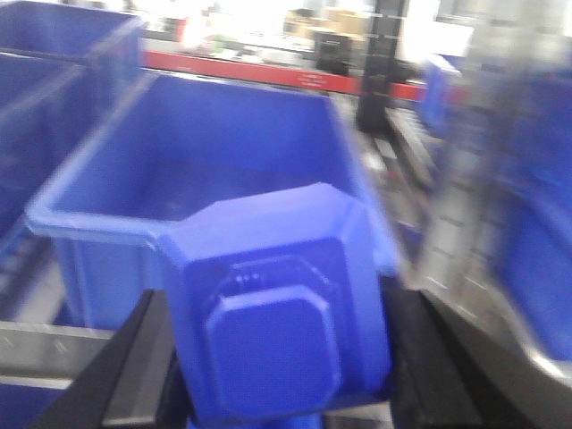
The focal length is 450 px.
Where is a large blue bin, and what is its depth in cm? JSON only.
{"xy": [185, 145], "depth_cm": 87.6}
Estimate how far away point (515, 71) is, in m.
0.510
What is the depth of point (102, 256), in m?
0.443
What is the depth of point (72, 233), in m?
0.421
